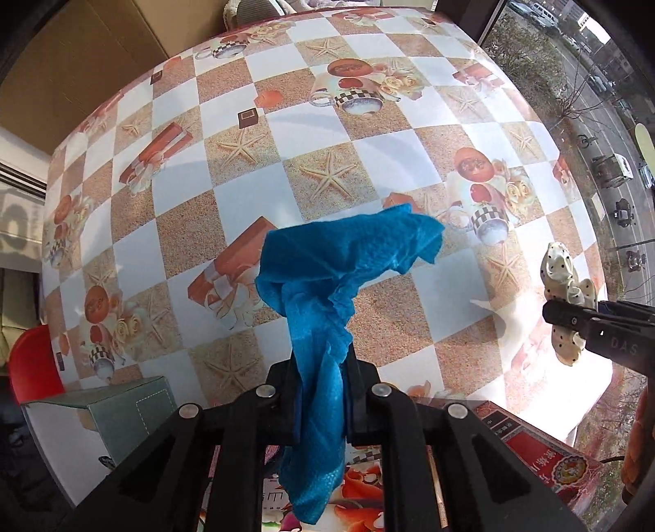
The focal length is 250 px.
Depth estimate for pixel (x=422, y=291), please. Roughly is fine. 19 centimetres
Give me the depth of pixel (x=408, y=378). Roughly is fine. 18 centimetres
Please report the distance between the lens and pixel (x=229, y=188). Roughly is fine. 20 centimetres
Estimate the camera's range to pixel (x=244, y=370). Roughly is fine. 19 centimetres
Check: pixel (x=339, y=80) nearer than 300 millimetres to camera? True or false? true
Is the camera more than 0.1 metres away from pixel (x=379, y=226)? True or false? false
